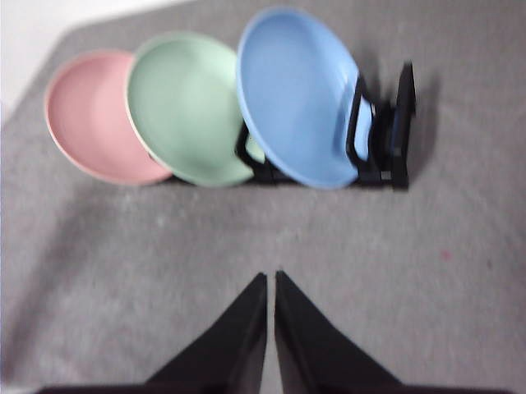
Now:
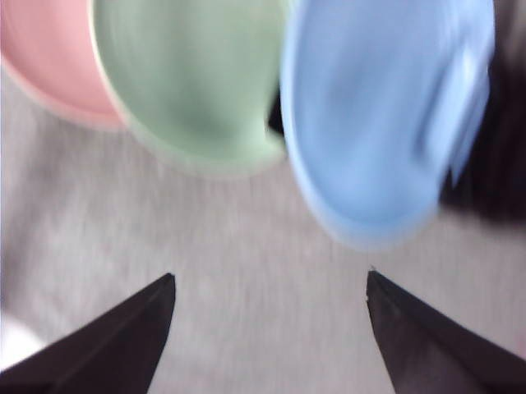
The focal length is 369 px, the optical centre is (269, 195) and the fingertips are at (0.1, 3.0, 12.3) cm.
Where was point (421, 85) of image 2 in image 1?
[330, 116]
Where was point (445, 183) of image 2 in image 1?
[361, 164]
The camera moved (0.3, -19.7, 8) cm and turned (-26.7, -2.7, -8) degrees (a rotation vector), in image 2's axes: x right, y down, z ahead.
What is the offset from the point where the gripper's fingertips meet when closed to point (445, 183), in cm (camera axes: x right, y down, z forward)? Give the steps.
In image 1: (361, 164)
Lens distortion: small
With the camera's turn undone = (361, 164) rotated by (26.7, 2.7, 8) degrees = (414, -14)
Shift in y = -14 − 183 = -197 px
Pixels from centre = -14 − 195 = -209 px
Depth = (focal length × move down − pixels from centre × move ahead) / shift = (369 × (-19.7) − (-209) × 8) / (-197) = (-7269.3 − (-1672)) / (-197) = -5597.3 / (-197) = 28.4 cm
Right of the camera = (x − centre x) × depth / focal length = (445 − 269) × 28.4 / 369 = 13.5 cm
Down from the camera = (y − centre y) × depth / focal length = (183 − 195) × 28.4 / 369 = -0.9 cm
From the fingertips = (right, down, depth) − fingertips = (13.5, -0.9, 28.4) − (0.1, 3.0, 12.3) = (13.4, -3.9, 16.1) cm
Between the fingers? no
